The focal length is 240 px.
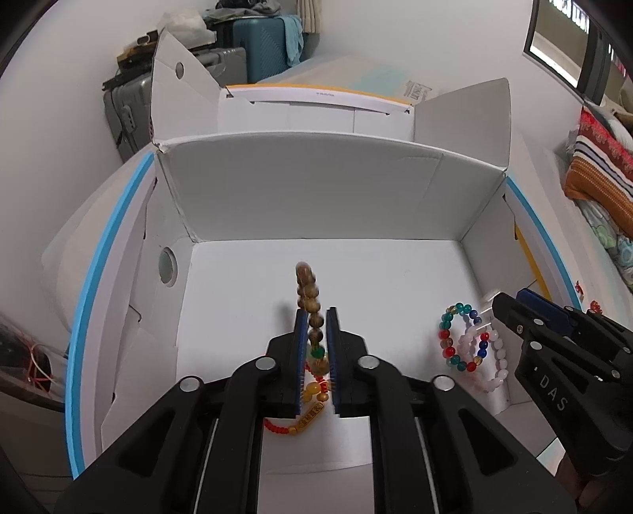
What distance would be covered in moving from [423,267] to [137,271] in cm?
26.6

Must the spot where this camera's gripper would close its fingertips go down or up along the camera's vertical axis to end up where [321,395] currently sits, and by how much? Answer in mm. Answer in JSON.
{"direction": "down", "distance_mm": 69}

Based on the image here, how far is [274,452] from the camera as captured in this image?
0.464 ft

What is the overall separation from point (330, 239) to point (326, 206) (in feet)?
0.156

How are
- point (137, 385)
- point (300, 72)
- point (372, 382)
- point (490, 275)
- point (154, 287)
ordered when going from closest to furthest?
point (372, 382) < point (137, 385) < point (154, 287) < point (490, 275) < point (300, 72)

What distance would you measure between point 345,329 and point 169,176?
200 mm

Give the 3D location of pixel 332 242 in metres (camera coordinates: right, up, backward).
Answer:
(0.018, 0.018, -0.256)

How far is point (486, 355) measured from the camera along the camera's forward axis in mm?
195

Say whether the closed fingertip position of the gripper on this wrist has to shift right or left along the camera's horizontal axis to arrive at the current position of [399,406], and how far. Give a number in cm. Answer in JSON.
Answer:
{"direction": "right", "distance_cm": 2.3}

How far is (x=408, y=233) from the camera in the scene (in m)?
0.262

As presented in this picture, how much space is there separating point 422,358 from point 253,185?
0.213 m

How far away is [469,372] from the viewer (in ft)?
0.594

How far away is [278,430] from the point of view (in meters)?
0.150

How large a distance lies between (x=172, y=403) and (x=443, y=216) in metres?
0.278

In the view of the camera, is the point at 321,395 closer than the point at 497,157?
Yes

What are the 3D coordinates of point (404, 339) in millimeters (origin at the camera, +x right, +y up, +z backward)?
(81, -73, -203)

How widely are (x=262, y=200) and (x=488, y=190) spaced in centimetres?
23.6

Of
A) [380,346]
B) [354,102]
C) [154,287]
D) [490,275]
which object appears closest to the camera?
[154,287]

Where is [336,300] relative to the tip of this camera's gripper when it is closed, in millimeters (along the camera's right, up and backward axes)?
(20, -2, -90)

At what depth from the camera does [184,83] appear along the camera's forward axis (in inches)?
6.92

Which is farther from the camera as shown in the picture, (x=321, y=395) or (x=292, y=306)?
(x=292, y=306)

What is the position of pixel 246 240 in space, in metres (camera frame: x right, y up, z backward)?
(-0.072, 0.020, -0.247)

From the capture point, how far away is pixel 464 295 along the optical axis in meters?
0.234

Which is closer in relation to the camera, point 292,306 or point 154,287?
point 154,287

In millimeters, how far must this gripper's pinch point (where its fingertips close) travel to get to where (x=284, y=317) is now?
82

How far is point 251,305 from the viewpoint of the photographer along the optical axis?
209mm

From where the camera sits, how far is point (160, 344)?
5.99 inches
